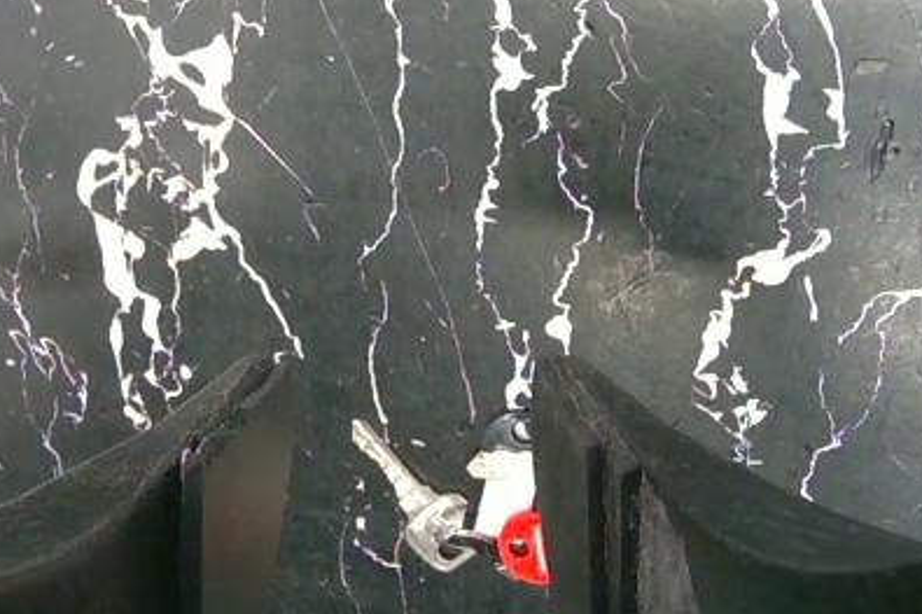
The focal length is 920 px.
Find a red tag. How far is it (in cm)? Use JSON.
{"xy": [519, 556], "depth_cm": 26.3}
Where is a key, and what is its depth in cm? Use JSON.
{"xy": [432, 512], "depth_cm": 27.4}
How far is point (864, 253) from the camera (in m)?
0.217
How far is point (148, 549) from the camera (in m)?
0.079
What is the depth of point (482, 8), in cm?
23.1
